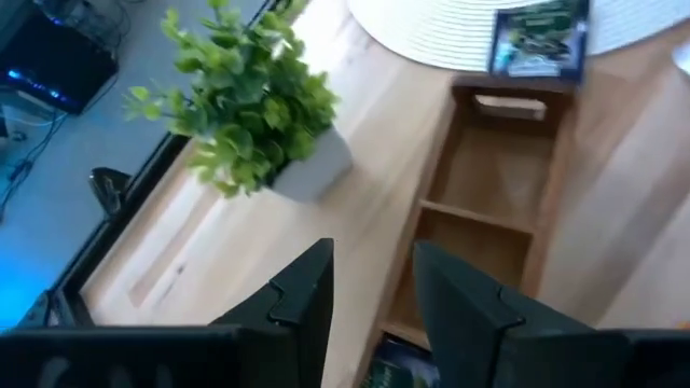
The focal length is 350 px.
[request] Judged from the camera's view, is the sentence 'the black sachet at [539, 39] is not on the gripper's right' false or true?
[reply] False.
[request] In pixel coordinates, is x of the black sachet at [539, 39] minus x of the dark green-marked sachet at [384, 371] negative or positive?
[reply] Positive.
